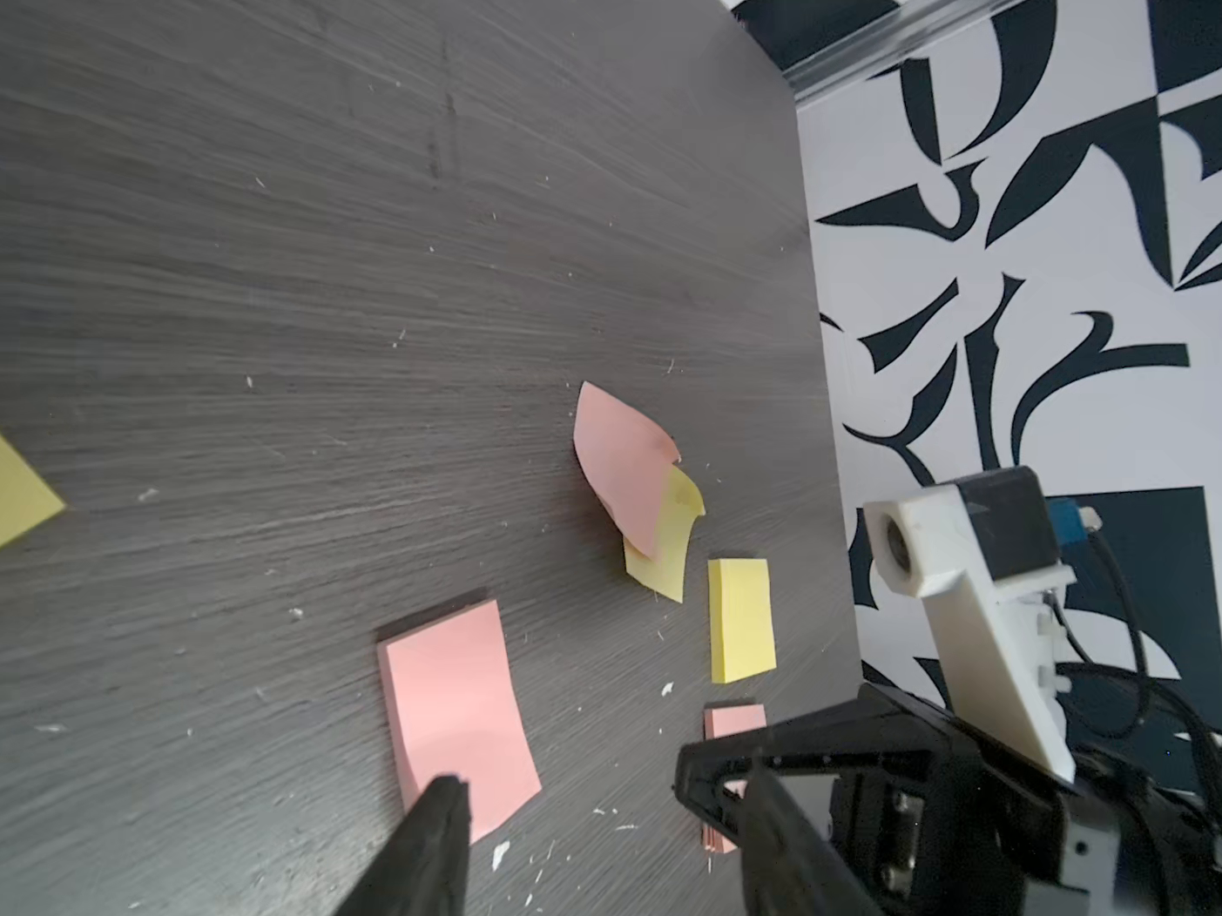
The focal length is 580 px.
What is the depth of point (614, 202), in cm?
35.0
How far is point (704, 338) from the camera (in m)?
0.425
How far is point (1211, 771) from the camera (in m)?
0.180
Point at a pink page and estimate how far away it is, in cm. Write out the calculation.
Position in the image: (452, 710)
Edges: (431, 624), (482, 835)
Apparent size = sqrt((482 - 431)**2 + (835 - 624)**2) = 217 px
Physical size ~ 8.4 cm
Distance from the camera = focal length * physical size / apparent size = 580 * 8.4 / 217 = 22.5 cm
